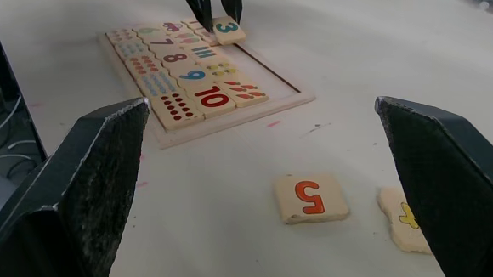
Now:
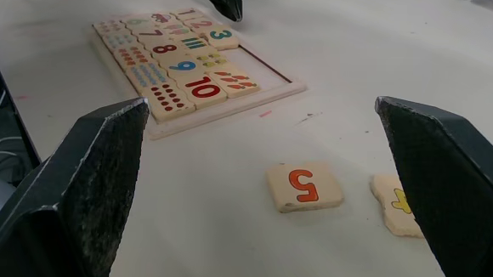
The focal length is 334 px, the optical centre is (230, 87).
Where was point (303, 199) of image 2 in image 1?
[308, 211]
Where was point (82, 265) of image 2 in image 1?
on the gripper
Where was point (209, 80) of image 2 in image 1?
[218, 89]
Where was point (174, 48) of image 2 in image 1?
[184, 57]
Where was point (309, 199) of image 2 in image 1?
[315, 211]
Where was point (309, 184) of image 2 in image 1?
[316, 196]
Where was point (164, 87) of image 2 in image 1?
[174, 97]
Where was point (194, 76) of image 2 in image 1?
[203, 86]
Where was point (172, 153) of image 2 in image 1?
[181, 162]
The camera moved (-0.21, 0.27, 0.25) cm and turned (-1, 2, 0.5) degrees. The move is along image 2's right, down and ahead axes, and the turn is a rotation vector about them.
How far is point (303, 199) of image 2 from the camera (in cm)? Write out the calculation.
In image 1: (308, 211)
Lens distortion: small
With the camera's turn undone = (308, 211) rotated by (1, -2, -0.5) degrees = (296, 203)
Parallax in x = 296 − 303 = -7 px, too small to triangulate
Estimated depth ≈ 16.5 cm
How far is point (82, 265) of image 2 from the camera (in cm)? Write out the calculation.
In image 1: it moves with the camera, so can't triangulate
Estimated depth ≈ 6.0 cm
